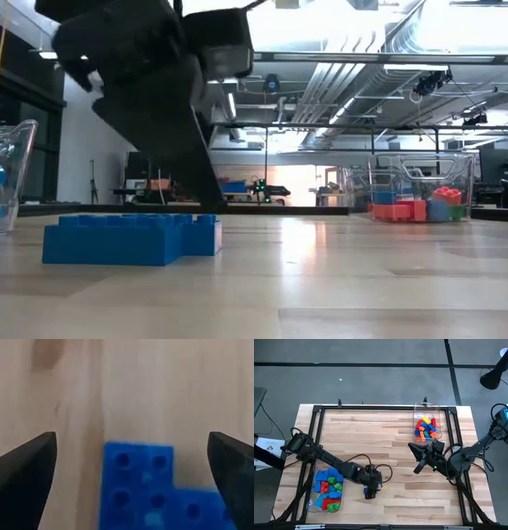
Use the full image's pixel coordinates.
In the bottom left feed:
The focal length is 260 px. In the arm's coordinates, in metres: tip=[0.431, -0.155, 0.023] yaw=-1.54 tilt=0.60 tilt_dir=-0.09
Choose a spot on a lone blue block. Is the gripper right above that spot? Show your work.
Lone blue block: at (153, 494)
Going straight down, the gripper lands at: (130, 447)
Error right in the picture ≈ 0.009 m
Error up in the picture ≈ -0.021 m
Picture right, in the arm's axes = (cos(yaw), sin(yaw)) = (cos(-1.54), sin(-1.54)) = (0.031, -1.000)
Picture up, in the arm's axes = (-sin(yaw), cos(yaw)) = (1.000, 0.031)
Move = error right · picture right + error up · picture up = 0.009 · (0.031, -1.000) + (-0.021) · (1.000, 0.031) = (-0.021, -0.010) m
Goal = tip + move = (0.431, -0.155) + (-0.021, -0.010) = (0.410, -0.165) m
Distance to move = √((-0.021)² + (-0.010)²) = 0.023 m
Lined up (within 0.02 m)? 0.023 ≥ 0.02, so no
